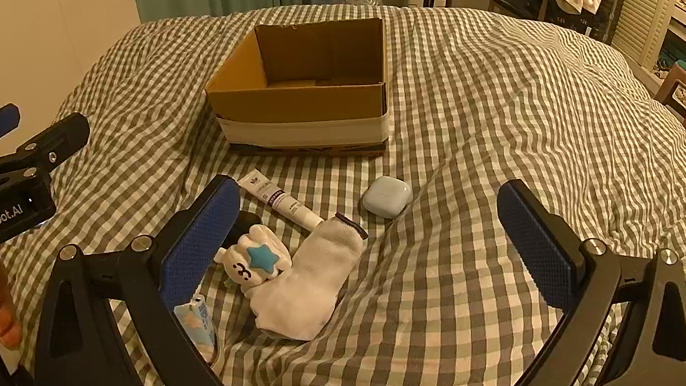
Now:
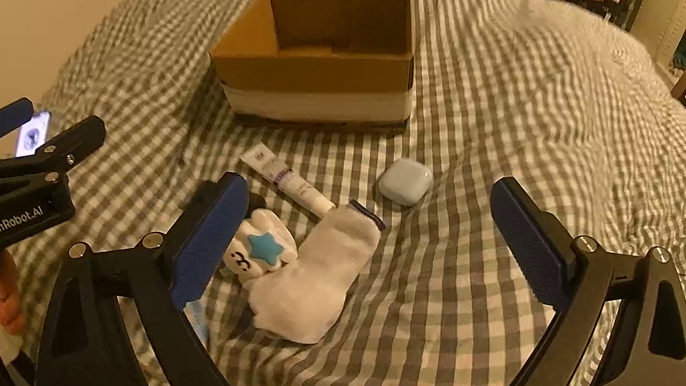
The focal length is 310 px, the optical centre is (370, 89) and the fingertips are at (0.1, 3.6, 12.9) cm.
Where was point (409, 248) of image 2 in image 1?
[389, 252]
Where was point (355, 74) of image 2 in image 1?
[335, 102]
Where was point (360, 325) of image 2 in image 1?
[345, 317]
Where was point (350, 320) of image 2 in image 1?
[339, 316]
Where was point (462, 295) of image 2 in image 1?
[431, 284]
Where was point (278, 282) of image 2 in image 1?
[275, 287]
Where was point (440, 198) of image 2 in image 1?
[415, 207]
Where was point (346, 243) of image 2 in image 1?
[331, 249]
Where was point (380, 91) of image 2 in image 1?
[359, 116]
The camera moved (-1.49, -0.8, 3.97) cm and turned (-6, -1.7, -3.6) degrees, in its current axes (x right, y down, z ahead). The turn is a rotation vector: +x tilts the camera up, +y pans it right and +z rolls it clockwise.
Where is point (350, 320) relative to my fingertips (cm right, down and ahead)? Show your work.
In image 1: (339, 316)
Lens distortion: large, but it has little effect on this depth
Without the rotation = (339, 316) rotated by (6, 1.7, 3.6) degrees = (338, 267)
Disparity in y = 267 - 320 = -53 px
Pixels from centre = 267 - 89 = 178 px
Depth = (focal length · move down - pixels from centre · move ahead) / disparity = (310 · (-0.8) - 178 · 3.97) / (-53) = (-248 - 706.66) / (-53) = -954.66 / (-53) = 18.0 cm
Right of the camera ≈ -1.5 cm
Down from the camera ≈ 16.9 cm
Offset = (right, down, depth) - fingertips = (-1.5, 16.9, 18.0) - (0.1, 3.6, 12.9) = (-1.6, 13.3, 5.1) cm
Between the fingers? no
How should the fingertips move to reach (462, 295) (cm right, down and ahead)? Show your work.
In image 1: (431, 284)
Lens distortion: too large to triangulate
Estimated depth ≈ 15.7 cm
Right of the camera ≈ 5.8 cm
Down from the camera ≈ 13.0 cm
Offset = (right, down, depth) - fingertips = (5.8, 13.0, 15.7) - (0.1, 3.6, 12.9) = (5.7, 9.4, 2.8) cm
Between the fingers? no
